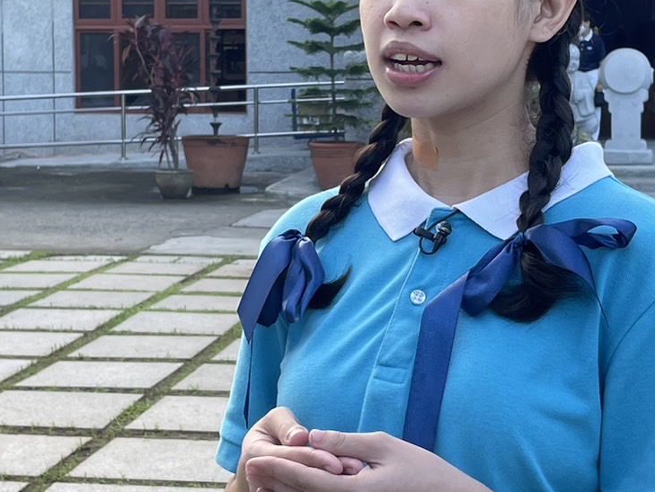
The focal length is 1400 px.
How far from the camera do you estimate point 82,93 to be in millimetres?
16425

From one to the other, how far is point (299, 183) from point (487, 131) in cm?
1168

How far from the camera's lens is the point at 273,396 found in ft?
5.31

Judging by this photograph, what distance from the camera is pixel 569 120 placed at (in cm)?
145

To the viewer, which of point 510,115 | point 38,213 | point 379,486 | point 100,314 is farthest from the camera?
point 38,213

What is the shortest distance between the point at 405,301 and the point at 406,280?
0.09ft

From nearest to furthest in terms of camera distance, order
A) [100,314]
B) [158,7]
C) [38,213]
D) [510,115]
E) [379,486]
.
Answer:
1. [379,486]
2. [510,115]
3. [100,314]
4. [38,213]
5. [158,7]

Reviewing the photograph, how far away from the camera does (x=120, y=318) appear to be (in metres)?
6.91

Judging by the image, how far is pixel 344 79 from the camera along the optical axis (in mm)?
13271

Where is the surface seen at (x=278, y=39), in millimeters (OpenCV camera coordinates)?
(-581, -2474, 16682)

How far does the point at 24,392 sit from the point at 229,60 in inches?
469

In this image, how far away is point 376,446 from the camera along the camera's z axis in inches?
48.8

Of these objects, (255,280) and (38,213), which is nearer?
(255,280)

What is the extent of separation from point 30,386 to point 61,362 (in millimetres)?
459

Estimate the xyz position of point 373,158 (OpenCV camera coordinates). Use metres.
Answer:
(0.05, -0.10, 1.58)

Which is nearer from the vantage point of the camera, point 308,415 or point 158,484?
point 308,415

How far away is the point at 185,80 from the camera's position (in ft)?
42.7

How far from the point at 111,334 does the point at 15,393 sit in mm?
1192

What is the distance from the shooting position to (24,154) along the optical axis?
17233 mm

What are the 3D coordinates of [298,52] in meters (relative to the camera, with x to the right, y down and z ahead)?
(-0.34, -2.30, 16.63)

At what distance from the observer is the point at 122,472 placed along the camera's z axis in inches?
170

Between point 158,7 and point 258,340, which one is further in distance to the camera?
point 158,7

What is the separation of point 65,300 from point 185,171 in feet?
18.1
